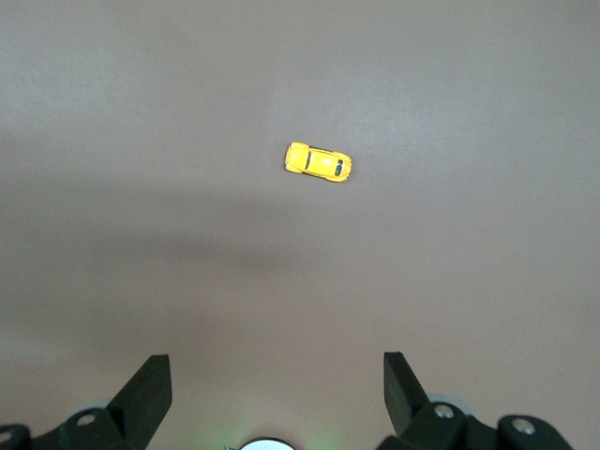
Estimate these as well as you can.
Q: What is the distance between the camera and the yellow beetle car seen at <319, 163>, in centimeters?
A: ~55.1cm.
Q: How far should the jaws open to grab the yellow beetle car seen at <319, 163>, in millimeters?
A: ~43mm.
